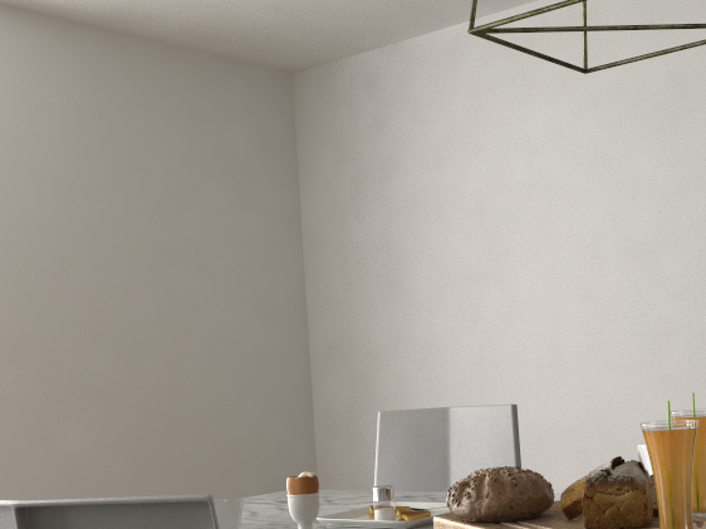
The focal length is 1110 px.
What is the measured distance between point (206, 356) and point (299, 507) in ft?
11.4

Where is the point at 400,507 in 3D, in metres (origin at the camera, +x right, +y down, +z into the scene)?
(0.08, 0.42, 1.89)

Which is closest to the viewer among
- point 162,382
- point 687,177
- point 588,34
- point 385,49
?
point 687,177

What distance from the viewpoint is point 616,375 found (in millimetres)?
4438

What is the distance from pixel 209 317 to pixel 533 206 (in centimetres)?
155

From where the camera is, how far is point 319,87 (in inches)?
220

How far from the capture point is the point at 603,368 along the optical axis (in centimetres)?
448

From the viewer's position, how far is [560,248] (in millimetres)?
4637

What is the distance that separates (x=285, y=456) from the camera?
538cm

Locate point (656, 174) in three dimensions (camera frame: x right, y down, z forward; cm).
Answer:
(120, -36, 436)

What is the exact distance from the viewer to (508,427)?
8.52 feet

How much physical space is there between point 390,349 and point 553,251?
1.00m

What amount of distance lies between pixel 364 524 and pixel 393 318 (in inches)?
136

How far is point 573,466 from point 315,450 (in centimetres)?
148

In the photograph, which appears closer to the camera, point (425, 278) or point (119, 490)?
point (119, 490)

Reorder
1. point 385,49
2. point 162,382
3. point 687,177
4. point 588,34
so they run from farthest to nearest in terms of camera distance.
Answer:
point 385,49 → point 162,382 → point 588,34 → point 687,177

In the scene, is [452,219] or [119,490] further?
[452,219]

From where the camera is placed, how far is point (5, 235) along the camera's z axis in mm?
4425

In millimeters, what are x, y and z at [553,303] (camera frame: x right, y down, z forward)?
(845, 163, 4651)

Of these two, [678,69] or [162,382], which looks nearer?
[678,69]

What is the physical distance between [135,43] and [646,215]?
7.62ft

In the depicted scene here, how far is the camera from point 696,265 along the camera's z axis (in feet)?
13.9

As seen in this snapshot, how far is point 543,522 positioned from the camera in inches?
58.6
